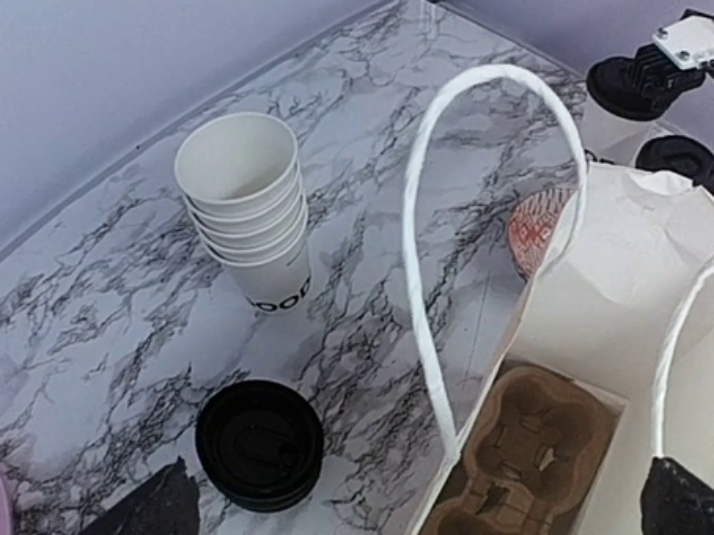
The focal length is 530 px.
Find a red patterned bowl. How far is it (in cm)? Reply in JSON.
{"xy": [535, 217], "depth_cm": 50.1}
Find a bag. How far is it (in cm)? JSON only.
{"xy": [629, 249], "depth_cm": 26.1}
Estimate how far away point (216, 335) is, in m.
0.458
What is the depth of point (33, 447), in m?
0.378
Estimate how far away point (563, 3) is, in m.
0.712
